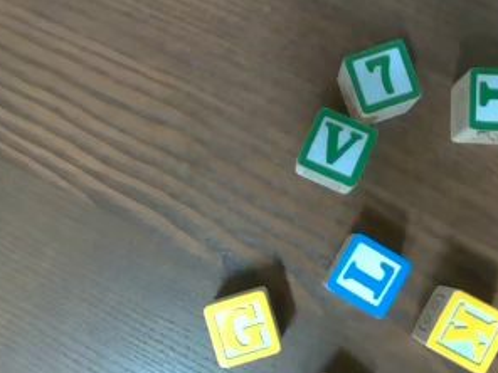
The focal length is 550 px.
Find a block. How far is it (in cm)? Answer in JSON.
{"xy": [463, 328], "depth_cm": 24.9}
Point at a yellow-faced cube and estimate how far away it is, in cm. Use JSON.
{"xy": [241, 326], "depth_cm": 25.5}
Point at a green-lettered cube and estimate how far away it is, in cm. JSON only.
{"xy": [492, 98], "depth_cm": 25.4}
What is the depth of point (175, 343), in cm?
28.7
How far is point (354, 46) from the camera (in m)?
0.29
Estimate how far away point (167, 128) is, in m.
0.29
